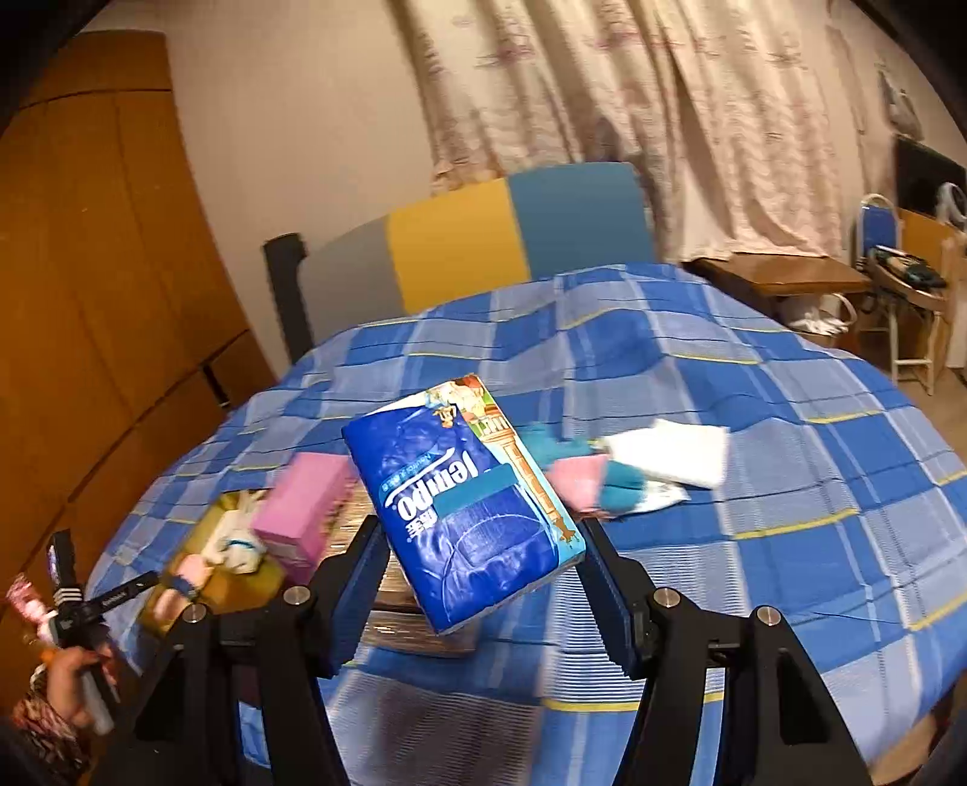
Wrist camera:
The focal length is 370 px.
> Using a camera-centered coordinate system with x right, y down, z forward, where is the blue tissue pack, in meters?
(0.000, 0.029, 0.100)
